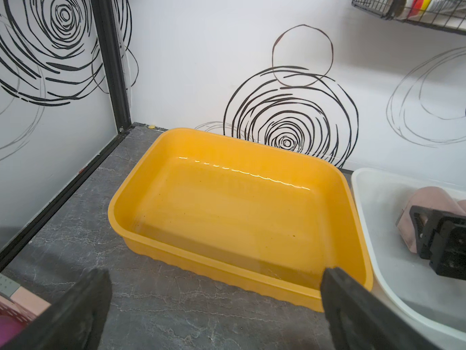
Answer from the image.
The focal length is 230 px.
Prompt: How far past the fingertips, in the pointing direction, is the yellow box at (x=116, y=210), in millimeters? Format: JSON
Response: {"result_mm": 184}

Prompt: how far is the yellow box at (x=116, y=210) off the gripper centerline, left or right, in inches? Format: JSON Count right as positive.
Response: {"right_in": -5.4}

